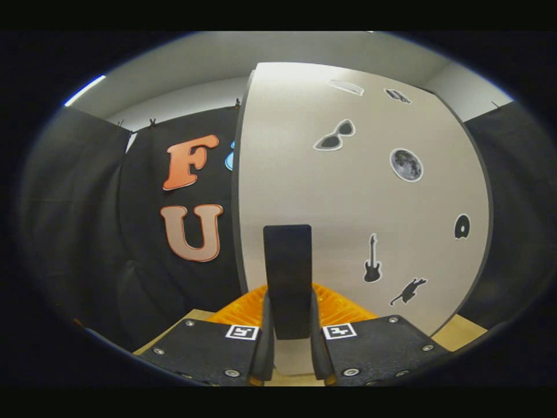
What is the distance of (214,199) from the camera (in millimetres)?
792

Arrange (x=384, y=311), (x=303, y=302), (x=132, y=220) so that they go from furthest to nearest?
(x=132, y=220) > (x=384, y=311) > (x=303, y=302)

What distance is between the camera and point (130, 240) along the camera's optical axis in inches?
29.73

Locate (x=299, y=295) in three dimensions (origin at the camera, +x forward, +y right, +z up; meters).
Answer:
(0.127, 0.015, -0.075)

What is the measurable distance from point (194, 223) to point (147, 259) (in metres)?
0.40

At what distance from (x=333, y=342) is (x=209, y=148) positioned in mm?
913

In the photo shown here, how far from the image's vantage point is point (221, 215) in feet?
2.62

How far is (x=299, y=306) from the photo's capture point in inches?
4.97

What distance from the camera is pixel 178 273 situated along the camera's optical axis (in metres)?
0.81

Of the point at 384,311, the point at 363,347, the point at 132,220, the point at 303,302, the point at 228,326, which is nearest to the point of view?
the point at 363,347

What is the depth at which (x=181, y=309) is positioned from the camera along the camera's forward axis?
815 mm

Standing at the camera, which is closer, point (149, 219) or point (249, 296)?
point (249, 296)

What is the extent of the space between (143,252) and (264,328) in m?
1.02

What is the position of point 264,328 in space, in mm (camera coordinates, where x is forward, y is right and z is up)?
(86, -9, -77)

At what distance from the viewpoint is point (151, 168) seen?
807 mm

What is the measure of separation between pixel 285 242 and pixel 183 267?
89.2 cm

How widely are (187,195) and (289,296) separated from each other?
31.56 inches

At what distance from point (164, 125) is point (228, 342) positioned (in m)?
1.19

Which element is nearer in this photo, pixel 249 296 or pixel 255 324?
pixel 255 324

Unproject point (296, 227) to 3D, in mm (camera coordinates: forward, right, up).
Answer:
(128, 12, -15)

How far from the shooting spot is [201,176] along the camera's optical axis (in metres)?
0.79

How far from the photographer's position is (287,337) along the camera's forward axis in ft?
0.42

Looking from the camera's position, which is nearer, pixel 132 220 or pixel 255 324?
pixel 255 324
